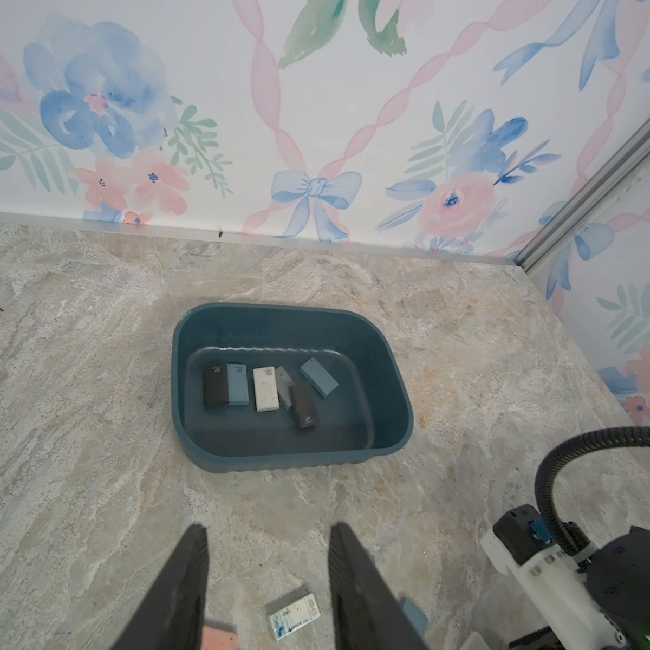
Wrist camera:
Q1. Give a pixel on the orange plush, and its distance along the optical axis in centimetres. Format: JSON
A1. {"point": null, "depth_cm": null}

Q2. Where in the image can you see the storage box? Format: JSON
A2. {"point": [293, 458]}

